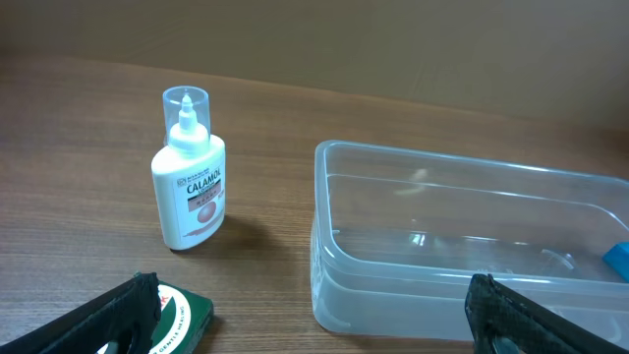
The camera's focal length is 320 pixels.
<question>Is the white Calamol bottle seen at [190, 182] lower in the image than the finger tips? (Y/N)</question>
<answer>N.</answer>
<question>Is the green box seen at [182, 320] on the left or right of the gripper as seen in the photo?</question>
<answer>Left, that's it.</answer>
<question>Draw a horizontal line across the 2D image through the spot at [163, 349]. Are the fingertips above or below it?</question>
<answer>The fingertips appear above the spot at [163, 349] in the 2D image.</answer>
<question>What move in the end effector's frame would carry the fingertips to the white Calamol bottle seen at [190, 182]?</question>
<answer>It's 92 mm left, 35 mm down and 139 mm forward.</answer>
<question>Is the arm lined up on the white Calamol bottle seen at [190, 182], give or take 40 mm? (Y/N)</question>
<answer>N</answer>
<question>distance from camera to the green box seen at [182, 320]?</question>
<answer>Estimated at 209 mm.</answer>
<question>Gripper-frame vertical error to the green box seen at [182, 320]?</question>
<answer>In the end effector's frame, the vertical correction needed to align with the green box seen at [182, 320] is 104 mm down.</answer>
